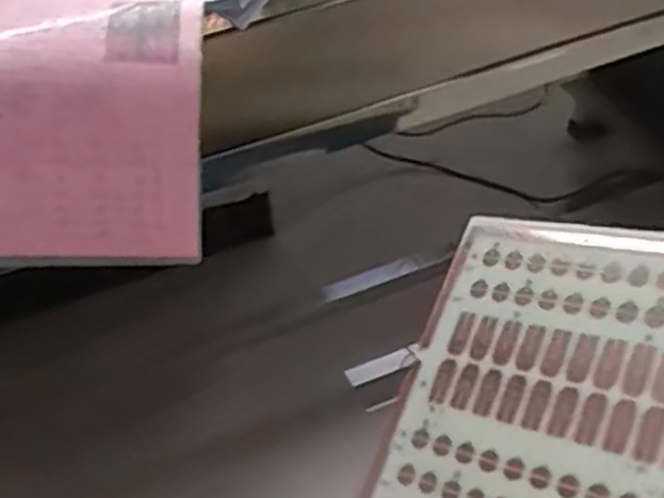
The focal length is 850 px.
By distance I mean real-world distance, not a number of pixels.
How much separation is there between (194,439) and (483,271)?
791 millimetres

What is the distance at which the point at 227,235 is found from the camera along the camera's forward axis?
1333 mm

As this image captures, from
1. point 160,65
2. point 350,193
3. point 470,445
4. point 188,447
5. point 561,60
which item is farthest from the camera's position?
point 350,193

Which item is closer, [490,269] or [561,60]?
[490,269]

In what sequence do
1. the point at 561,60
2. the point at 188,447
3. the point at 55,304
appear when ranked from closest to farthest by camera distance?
the point at 561,60 → the point at 188,447 → the point at 55,304

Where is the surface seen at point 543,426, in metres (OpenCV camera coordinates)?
(0.084, 0.071, 0.346)

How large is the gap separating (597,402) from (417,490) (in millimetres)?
83

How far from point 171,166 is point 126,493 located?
2.492 ft

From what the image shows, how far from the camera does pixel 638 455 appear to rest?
0.319 m

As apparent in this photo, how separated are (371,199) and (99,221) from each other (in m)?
1.113

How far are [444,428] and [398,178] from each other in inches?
46.76

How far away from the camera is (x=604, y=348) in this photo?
0.348m

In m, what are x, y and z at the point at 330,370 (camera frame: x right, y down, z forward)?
(-0.002, 0.165, 1.159)

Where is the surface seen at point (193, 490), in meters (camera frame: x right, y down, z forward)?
(-0.184, 0.319, 1.119)

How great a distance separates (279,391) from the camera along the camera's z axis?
3.727 feet

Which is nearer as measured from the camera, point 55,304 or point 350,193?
point 55,304

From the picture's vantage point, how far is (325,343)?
115.8 cm

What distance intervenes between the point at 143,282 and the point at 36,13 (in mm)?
864

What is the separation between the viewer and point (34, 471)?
1058mm

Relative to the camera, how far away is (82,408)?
1059mm

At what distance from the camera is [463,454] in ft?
1.179

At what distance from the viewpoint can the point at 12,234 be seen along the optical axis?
458 mm

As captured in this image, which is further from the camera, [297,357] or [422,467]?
[297,357]
